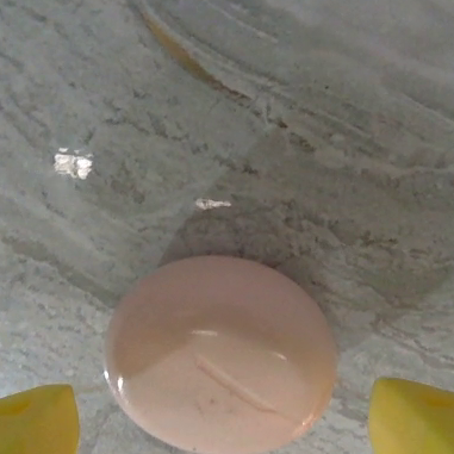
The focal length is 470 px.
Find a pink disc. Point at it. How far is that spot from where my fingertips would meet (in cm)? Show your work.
Where the fingertips would meet: pixel (223, 404), depth ≈ 9.3 cm
Pink disc: pixel (218, 352), depth ≈ 8.9 cm
Forward = object depth - fingertip depth = 8.9 - 9.3 = -0.4 cm
Right of the fingertips ≈ -0.1 cm
Down from the fingertips ≈ -1.2 cm
Straight-line distance = √(forward² + right² + down²) = √((-0.4)² + (-0.1)² + (-1.2)²) = 1.3 cm
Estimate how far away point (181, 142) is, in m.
0.089
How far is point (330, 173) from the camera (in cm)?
8.9
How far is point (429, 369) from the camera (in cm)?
10.9
